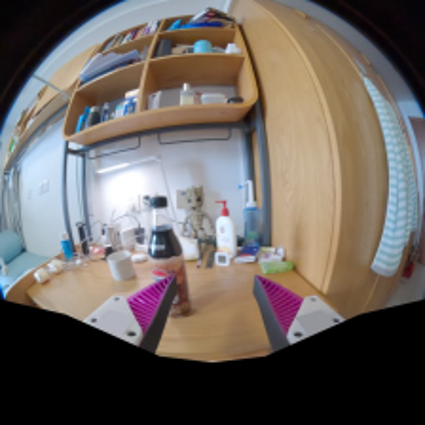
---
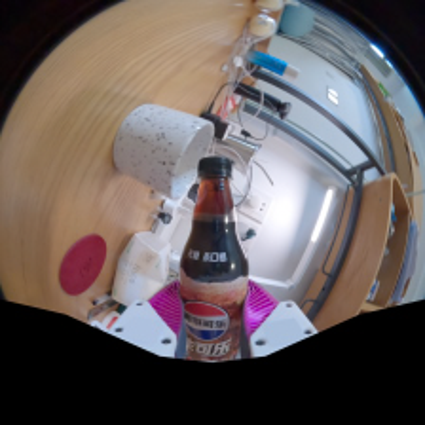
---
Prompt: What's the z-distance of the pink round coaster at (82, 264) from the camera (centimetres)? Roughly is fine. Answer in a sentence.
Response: I'd estimate 13 centimetres.

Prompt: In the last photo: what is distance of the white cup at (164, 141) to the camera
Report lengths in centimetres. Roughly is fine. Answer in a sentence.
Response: It's roughly 11 centimetres from the lens.

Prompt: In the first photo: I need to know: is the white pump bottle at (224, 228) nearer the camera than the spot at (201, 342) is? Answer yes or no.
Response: No.

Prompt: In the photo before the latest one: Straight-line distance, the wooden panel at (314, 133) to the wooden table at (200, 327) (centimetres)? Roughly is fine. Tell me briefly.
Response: ~47 centimetres

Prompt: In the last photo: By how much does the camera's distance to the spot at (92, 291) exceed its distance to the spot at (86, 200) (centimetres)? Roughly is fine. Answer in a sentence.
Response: The spot at (92, 291) is farther by 5 centimetres.

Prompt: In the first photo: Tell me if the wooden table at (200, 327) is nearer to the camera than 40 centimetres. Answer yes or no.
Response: Yes.

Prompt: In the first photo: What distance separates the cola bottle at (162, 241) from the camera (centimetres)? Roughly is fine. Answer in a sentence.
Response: I'd estimate 26 centimetres.

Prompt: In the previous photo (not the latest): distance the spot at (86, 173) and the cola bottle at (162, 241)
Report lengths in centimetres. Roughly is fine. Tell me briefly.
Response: Best guess: 81 centimetres.

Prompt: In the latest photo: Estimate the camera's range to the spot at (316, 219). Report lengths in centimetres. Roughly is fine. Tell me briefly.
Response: Looks like 50 centimetres.

